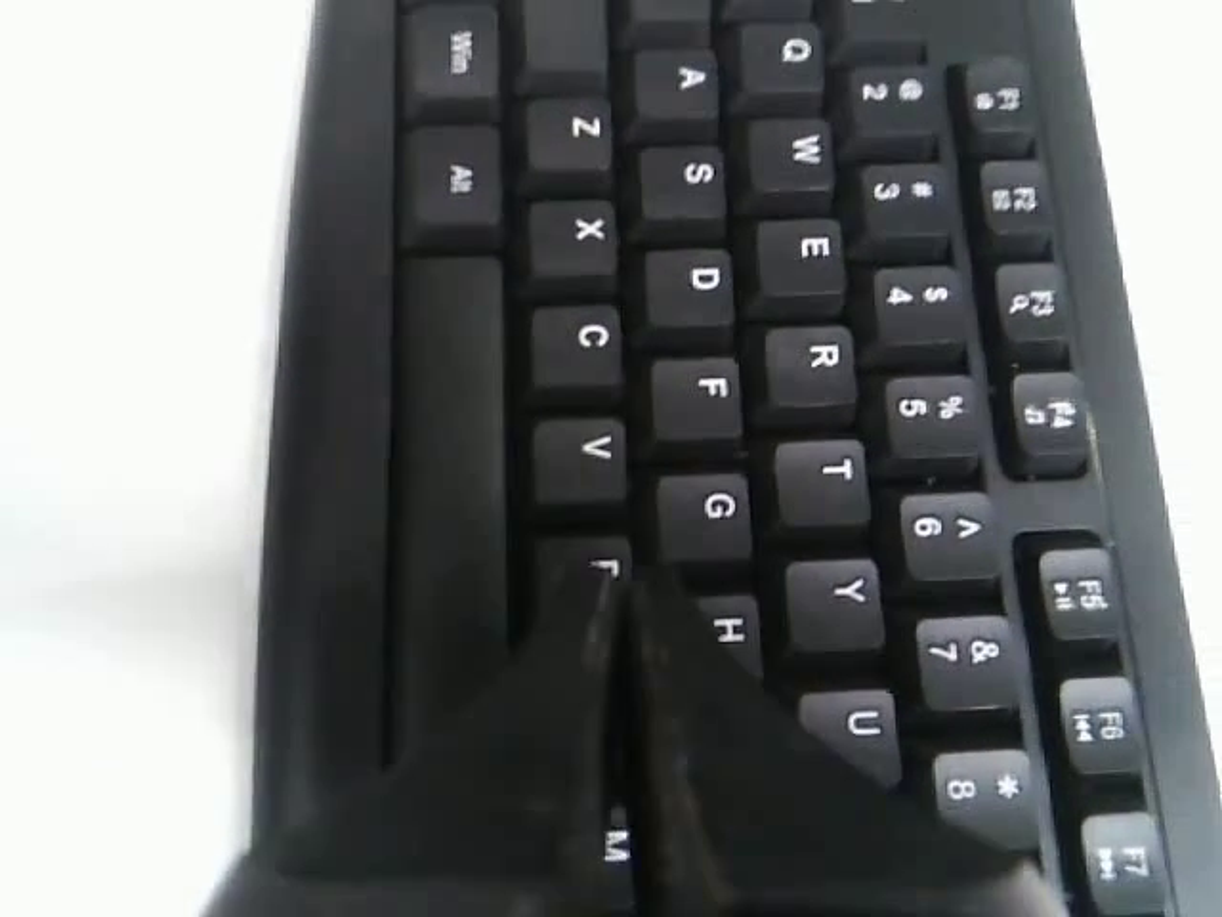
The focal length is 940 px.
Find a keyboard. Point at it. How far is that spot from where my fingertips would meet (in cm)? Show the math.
Where the fingertips would meet: pixel (621, 684), depth ~ 12.0 cm
Keyboard: pixel (722, 291), depth ~ 15.6 cm
Ahead = object depth - fingertip depth = 15.6 - 12.0 = 3.6 cm
Right of the fingertips ~ 1.7 cm
Down from the fingertips ~ -5.5 cm
Straight-line distance = sqrt(ahead**2 + right**2 + down**2) = sqrt(3.6**2 + 1.7**2 + (-5.5)**2) = 6.8 cm
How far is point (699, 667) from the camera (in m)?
0.088
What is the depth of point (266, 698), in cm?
14.6
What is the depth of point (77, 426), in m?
0.163
